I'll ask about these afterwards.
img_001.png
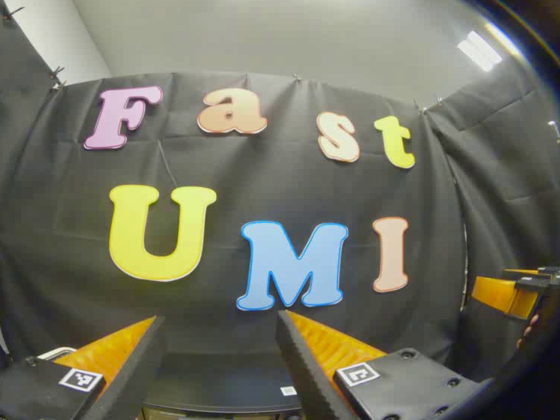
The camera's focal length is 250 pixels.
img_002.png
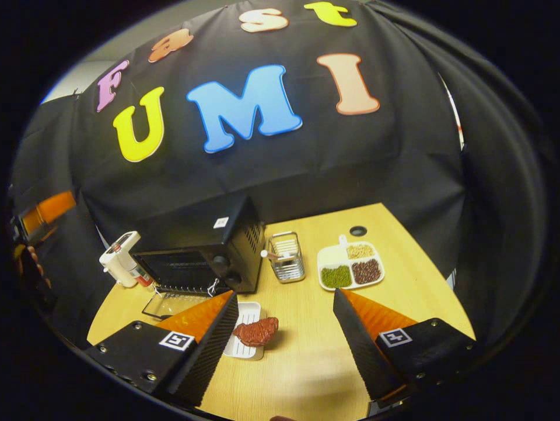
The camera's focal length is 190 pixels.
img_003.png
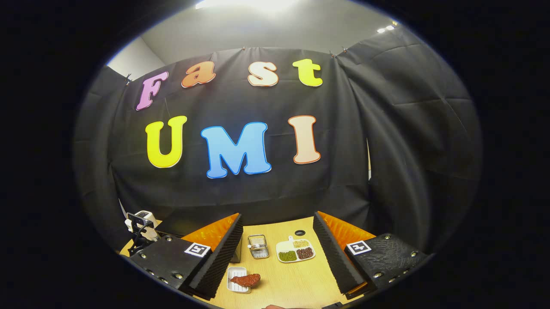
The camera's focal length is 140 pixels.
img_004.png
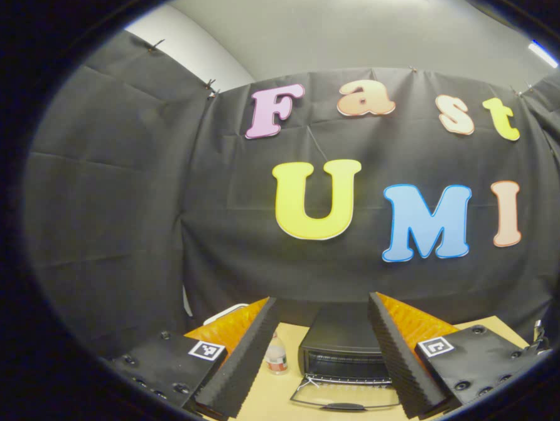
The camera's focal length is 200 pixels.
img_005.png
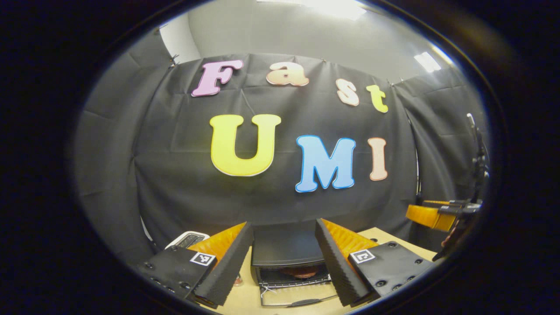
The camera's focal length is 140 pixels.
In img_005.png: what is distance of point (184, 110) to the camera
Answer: 586 millimetres
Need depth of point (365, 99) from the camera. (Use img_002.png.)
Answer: 471 millimetres
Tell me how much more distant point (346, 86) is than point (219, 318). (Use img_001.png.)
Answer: 400 millimetres
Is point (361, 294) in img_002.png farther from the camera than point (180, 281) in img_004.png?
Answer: nope
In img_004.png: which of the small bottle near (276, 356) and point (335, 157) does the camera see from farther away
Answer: point (335, 157)
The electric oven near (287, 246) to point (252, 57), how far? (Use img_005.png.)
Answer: 1150 millimetres
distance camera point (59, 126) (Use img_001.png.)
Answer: 614 millimetres
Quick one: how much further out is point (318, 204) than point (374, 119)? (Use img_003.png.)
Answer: 195 millimetres
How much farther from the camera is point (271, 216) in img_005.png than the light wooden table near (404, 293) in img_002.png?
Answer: 326 millimetres
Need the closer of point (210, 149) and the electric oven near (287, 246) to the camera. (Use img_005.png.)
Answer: the electric oven near (287, 246)
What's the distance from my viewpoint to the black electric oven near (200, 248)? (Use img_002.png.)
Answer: 345 millimetres
